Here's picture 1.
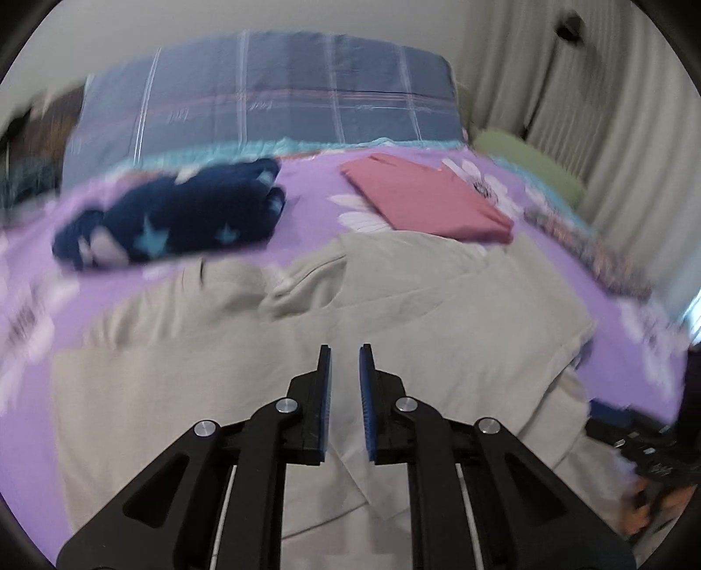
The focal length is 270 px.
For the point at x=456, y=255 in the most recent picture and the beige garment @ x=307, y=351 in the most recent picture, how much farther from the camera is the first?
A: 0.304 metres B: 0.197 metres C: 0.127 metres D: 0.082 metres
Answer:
D
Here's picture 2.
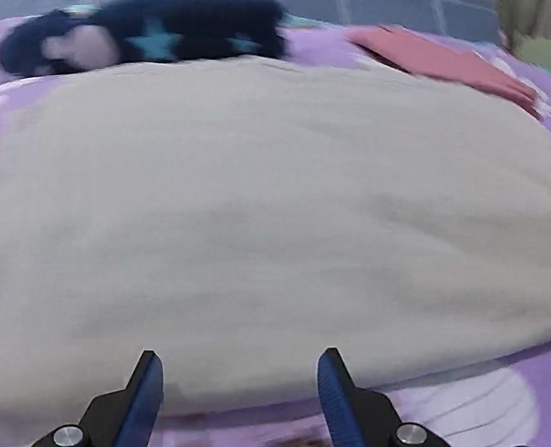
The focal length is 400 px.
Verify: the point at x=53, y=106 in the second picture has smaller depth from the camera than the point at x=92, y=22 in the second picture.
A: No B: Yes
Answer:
B
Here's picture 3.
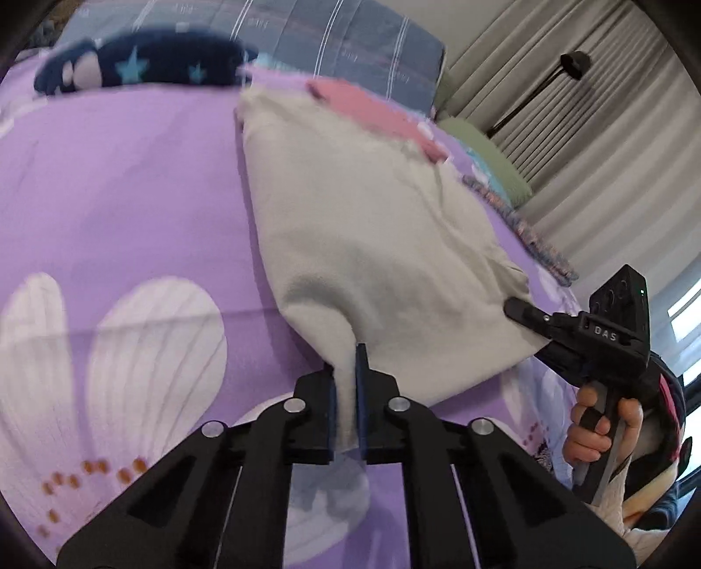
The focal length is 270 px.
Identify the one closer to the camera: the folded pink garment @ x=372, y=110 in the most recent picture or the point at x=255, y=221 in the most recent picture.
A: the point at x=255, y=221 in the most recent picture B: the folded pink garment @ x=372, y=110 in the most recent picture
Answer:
A
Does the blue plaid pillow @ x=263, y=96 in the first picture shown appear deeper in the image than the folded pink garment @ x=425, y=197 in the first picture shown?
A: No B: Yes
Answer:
B
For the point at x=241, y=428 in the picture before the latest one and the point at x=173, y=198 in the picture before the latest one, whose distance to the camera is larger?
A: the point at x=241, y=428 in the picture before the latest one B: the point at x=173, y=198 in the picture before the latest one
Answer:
B
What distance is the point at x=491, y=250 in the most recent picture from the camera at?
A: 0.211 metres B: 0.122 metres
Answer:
A
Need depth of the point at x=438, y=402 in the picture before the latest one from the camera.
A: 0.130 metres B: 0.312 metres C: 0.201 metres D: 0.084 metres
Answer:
A
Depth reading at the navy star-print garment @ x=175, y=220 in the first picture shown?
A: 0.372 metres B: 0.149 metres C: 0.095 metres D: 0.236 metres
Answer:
D
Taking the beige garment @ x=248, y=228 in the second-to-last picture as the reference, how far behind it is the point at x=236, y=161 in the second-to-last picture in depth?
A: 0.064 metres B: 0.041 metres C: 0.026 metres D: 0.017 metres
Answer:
B
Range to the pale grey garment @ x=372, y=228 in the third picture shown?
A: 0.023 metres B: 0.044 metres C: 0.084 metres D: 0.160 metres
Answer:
D
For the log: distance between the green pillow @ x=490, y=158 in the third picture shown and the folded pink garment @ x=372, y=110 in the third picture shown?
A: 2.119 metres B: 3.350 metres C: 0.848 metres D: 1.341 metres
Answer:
C
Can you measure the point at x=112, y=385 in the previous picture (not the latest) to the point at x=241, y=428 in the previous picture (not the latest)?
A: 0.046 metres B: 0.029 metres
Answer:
A
